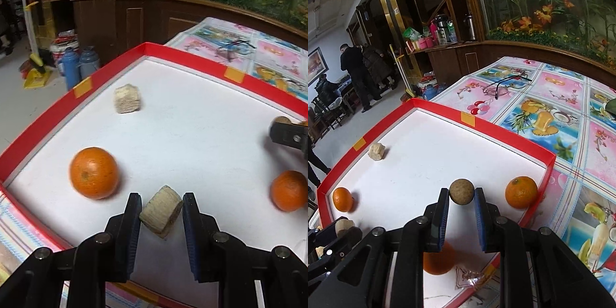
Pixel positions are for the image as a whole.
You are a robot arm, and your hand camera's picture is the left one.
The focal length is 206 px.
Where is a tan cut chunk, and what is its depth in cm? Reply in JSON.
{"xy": [161, 214], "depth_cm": 10.5}
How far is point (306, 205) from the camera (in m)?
0.15
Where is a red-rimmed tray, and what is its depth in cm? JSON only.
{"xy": [30, 136], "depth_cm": 14.8}
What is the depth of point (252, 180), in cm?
16.3
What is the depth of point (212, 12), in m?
1.01
